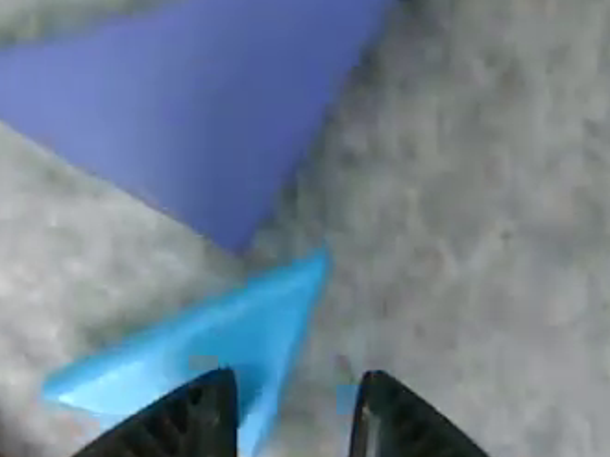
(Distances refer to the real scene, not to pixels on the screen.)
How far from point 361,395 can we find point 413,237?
0.080 feet

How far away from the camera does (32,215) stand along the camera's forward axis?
0.129 m

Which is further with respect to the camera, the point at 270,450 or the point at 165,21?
the point at 270,450

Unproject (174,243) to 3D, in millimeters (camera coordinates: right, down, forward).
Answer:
(-20, 2, 127)

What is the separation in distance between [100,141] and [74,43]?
1.3 centimetres

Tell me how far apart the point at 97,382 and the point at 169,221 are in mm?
28

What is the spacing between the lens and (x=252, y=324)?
0.124 meters

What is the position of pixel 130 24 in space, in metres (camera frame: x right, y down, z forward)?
(-0.023, -0.027, 0.111)

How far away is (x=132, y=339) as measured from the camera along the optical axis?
130mm

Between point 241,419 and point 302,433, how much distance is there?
1.1 cm

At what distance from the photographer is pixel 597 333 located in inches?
4.89

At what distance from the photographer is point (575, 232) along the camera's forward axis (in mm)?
121

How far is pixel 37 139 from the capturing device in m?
0.116

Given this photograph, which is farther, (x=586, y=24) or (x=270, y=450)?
(x=270, y=450)

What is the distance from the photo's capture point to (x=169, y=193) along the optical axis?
0.116 meters

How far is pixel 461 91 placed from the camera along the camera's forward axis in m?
0.117

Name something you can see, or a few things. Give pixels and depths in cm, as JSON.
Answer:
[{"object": "light blue triangle", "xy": [213, 346], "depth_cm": 12.6}, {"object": "dark blue triangle", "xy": [195, 100], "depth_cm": 11.2}]
